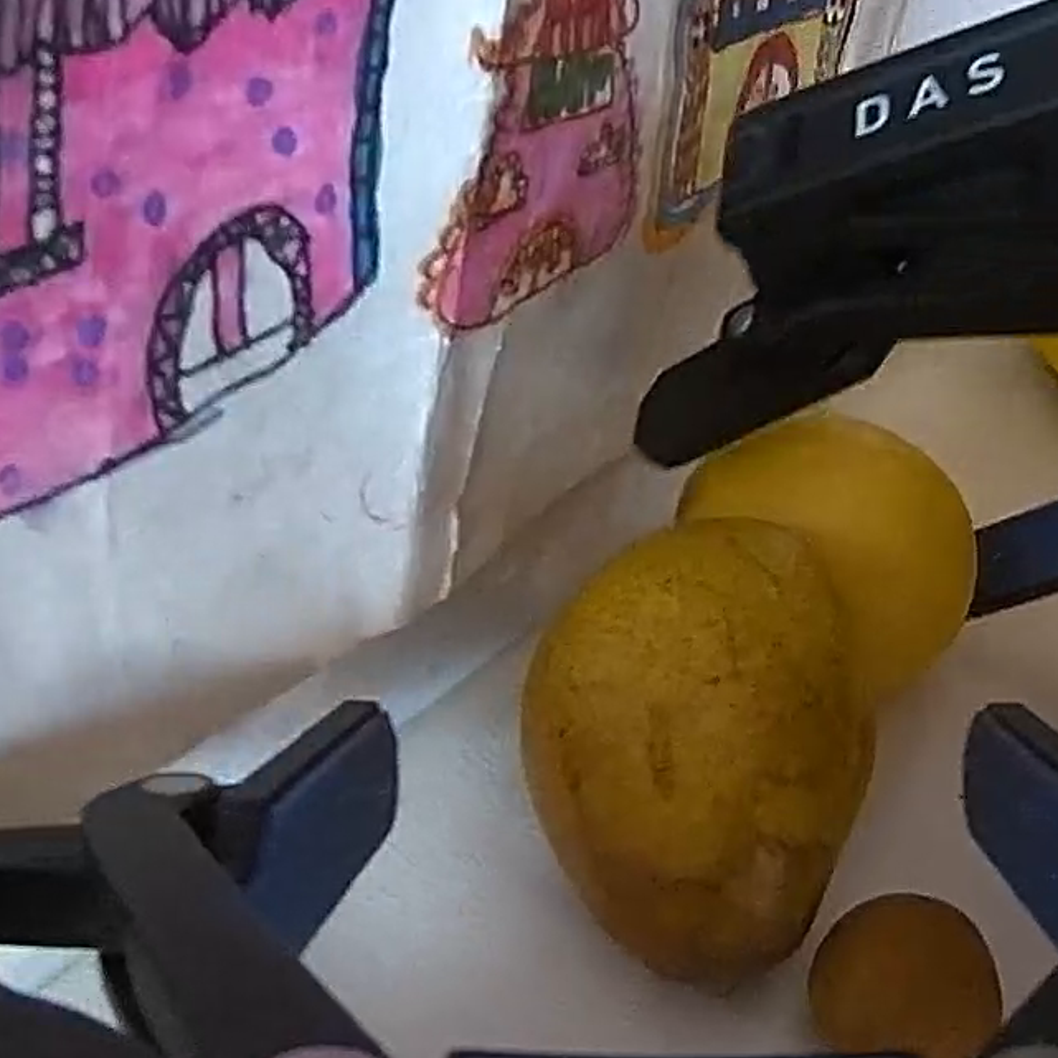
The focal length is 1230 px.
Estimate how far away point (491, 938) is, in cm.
16.6
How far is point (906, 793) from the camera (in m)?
0.215
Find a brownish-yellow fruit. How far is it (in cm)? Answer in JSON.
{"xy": [692, 723], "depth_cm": 15.7}
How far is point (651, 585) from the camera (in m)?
0.171
